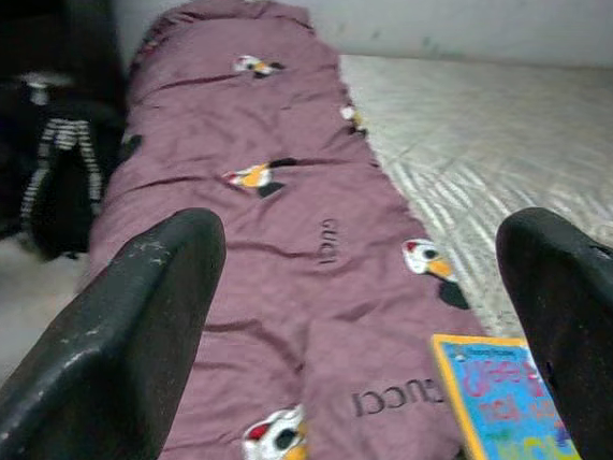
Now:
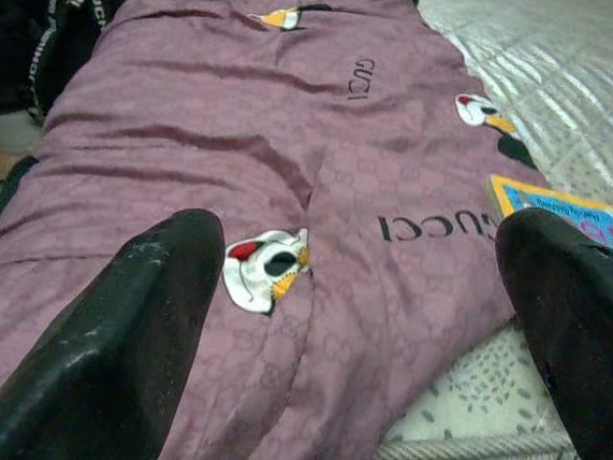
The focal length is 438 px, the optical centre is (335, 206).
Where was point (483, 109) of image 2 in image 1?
[426, 252]
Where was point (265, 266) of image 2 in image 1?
[275, 441]
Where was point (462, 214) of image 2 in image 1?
[411, 383]
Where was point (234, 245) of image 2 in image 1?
[250, 429]
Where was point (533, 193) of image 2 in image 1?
[464, 344]
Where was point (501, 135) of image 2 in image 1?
[440, 281]
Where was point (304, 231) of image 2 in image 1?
[300, 406]
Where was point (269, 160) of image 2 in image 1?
[266, 338]
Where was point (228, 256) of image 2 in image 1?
[247, 438]
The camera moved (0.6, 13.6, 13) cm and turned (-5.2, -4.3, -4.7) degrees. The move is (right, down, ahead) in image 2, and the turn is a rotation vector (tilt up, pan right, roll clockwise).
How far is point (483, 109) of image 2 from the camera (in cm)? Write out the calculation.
Match in image 1: (426, 252)
Lens distortion: small
With the camera's turn undone = (426, 252) rotated by (5.2, 4.3, 4.7) degrees = (458, 221)
Parallax in y = 221 - 109 = 112 px
Pixels from centre = 221 - 206 = 15 px
Depth = (focal length * move down - pixels from centre * move ahead) / parallax = (438 * 13.6 - 15 * 13) / 112 = (5956.8 - 195) / 112 = 5761.8 / 112 = 51.4 cm
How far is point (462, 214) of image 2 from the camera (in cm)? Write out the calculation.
Match in image 1: (411, 383)
Lens distortion: small
With the camera's turn undone = (411, 383) rotated by (5.2, 4.3, 4.7) degrees = (429, 347)
Parallax in y = 347 - 214 = 133 px
Pixels from centre = 347 - 206 = 141 px
Depth = (focal length * move down - pixels from centre * move ahead) / parallax = (438 * 13.6 - 141 * 13) / 133 = (5956.8 - 1833) / 133 = 4123.8 / 133 = 31.0 cm
